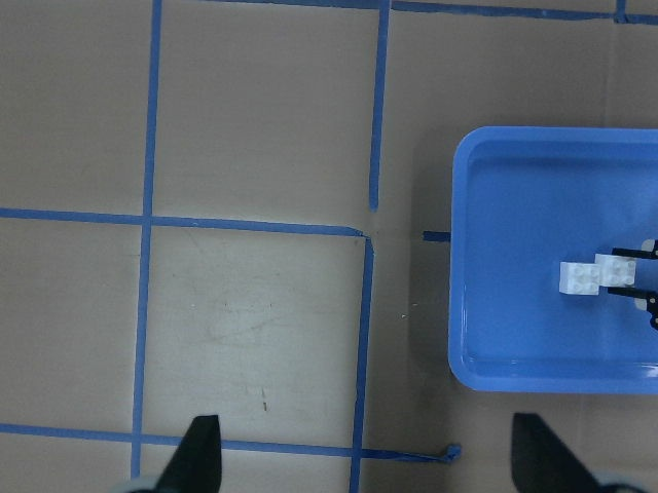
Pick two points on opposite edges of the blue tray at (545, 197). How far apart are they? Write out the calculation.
Real size ≈ 26.5 cm
Edge pixels: (553, 128), (553, 391)
Size in pixels = 391 − 128 = 263 px
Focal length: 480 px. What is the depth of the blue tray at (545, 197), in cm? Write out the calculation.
Depth = focal length × real size ÷ size in pixels = 480 × 26.5 ÷ 263 = 48.4 cm
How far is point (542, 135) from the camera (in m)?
0.47
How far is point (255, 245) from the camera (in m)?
0.52
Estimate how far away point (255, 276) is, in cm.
51.7
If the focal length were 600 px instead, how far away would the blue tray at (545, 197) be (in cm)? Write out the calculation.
Depth = focal length × real size ÷ size in pixels = 600 × 26.5 ÷ 263 = 60.5 cm
